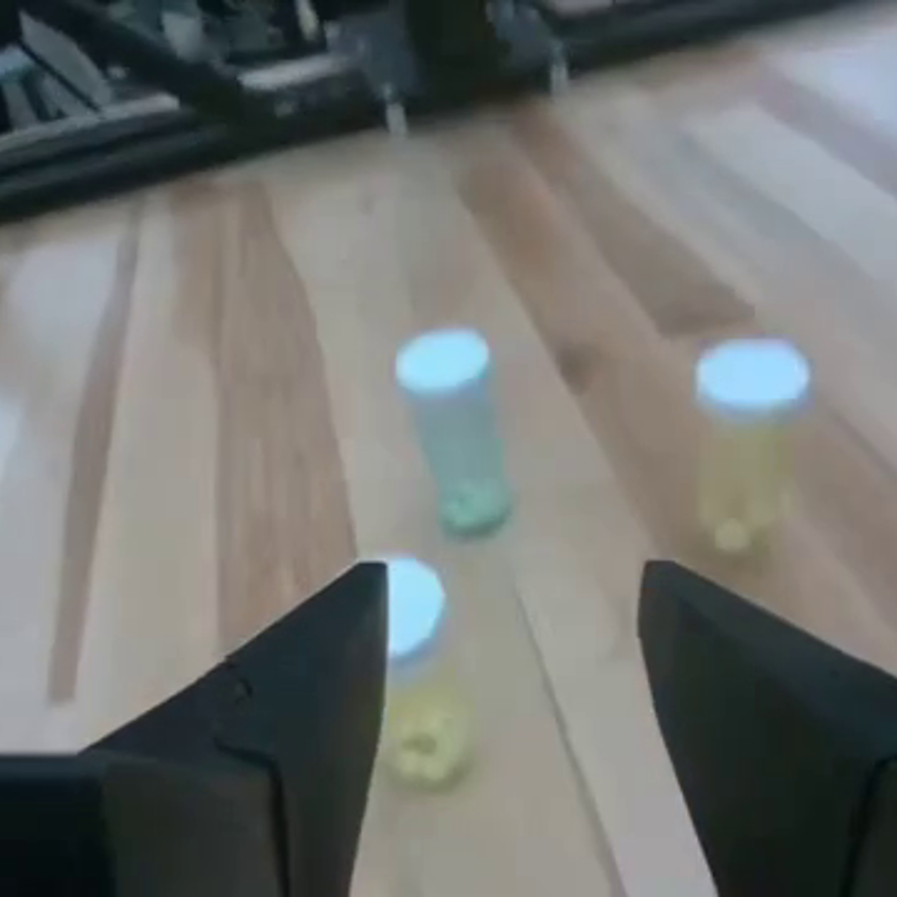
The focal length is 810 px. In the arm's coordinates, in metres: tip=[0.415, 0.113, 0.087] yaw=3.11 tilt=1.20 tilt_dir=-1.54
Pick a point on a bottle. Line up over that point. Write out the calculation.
Bottle: pixel (753, 374)
Spot straight below the gripper: (559, 878)
Offset right in the image ≈ 0.060 m
Offset up in the image ≈ 0.089 m
Image right, in the arm's axes = (cos(yaw), sin(yaw)) = (cos(3.11), sin(3.11)) = (-1.000, 0.032)
Image up, in the arm's axes = (-sin(yaw), cos(yaw)) = (-0.032, -1.000)
Move = offset right · image right + offset up · image up = 0.060 · (-1.000, 0.032) + 0.089 · (-0.032, -1.000) = (-0.063, -0.087) m
New position = tip + move = (0.415, 0.113) + (-0.063, -0.087) = (0.352, 0.026) m
Length of the move = √((-0.063)² + (-0.087)²) = 0.107 m
Lined up before moving (within 0.02 m)? 0.107 ≥ 0.02, so no
